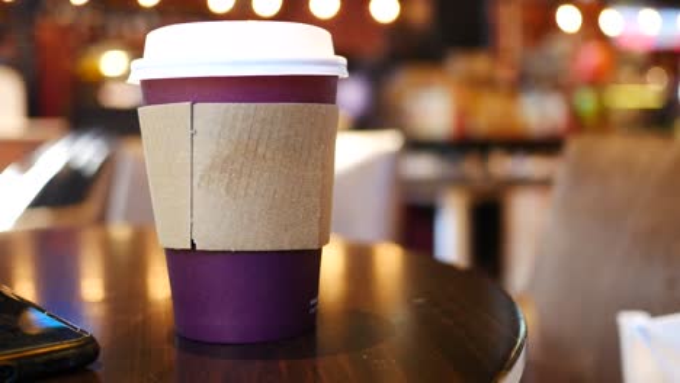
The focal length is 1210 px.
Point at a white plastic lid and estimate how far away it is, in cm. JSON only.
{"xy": [237, 50], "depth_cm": 50.4}
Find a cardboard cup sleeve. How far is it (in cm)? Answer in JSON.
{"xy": [240, 174], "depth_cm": 51.2}
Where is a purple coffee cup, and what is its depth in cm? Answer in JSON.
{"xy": [243, 274], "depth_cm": 51.6}
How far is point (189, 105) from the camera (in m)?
0.509
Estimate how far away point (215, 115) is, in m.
0.507
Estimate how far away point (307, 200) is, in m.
0.525
